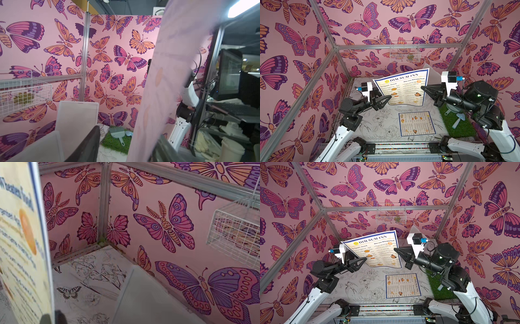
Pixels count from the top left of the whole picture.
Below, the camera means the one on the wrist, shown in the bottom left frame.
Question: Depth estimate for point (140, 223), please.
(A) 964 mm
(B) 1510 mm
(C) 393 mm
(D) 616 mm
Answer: (A)

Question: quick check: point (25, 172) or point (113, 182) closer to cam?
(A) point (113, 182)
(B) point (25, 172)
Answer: (B)

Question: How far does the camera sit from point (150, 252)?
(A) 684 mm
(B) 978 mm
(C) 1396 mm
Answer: (B)

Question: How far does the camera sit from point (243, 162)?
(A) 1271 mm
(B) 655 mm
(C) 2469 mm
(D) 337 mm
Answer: (B)

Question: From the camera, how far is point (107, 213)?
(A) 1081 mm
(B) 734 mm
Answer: (A)

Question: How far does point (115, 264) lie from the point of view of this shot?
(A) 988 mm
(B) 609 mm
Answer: (A)

